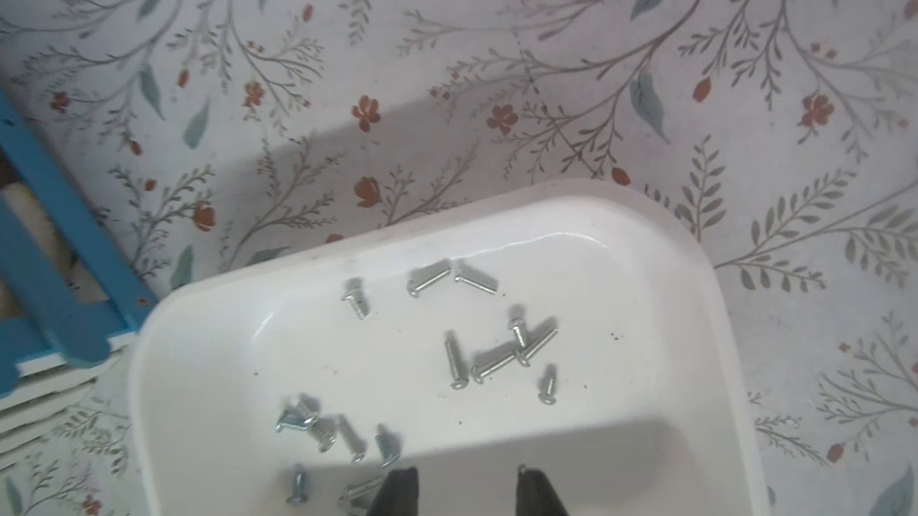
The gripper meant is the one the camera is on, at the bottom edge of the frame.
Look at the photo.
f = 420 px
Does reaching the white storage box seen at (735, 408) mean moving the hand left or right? Right.
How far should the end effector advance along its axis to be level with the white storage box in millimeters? 40 millimetres.
